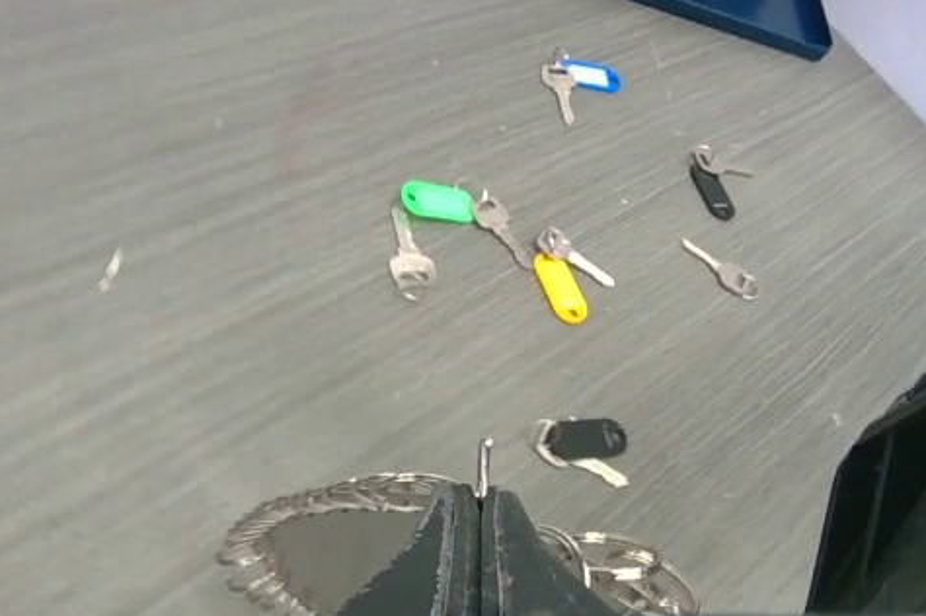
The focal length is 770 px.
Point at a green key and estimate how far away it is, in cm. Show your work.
Pixel: (429, 199)
Opposite edges: (403, 196), (472, 207)
Span in the image = √((472 − 403)² + (207 − 196)²) = 70 px
Actual span ≈ 4.1 cm
Depth = focal length × actual span ÷ span in the image = 770 × 4.1 ÷ 70 = 45.1 cm
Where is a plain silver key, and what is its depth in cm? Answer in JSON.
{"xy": [733, 277], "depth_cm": 49.8}
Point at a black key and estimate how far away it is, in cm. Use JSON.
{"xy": [574, 441], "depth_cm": 39.7}
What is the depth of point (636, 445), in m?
0.415
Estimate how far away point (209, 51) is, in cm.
43.4
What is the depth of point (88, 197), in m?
0.369
